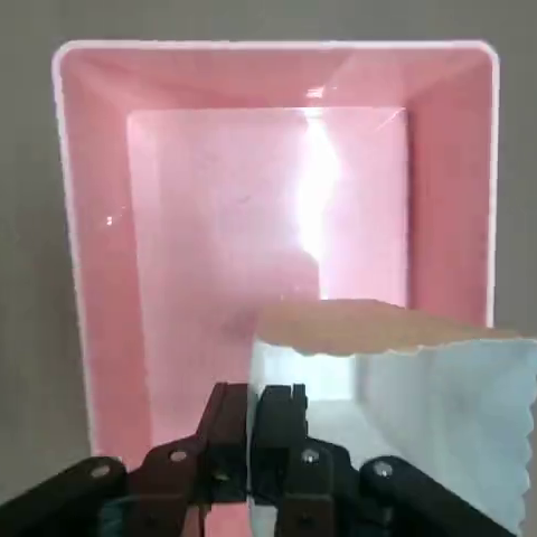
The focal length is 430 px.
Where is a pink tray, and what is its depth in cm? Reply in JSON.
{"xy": [242, 176], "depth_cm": 33.0}
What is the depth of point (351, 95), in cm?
30.6
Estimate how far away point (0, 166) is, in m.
0.31
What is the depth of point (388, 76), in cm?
27.3
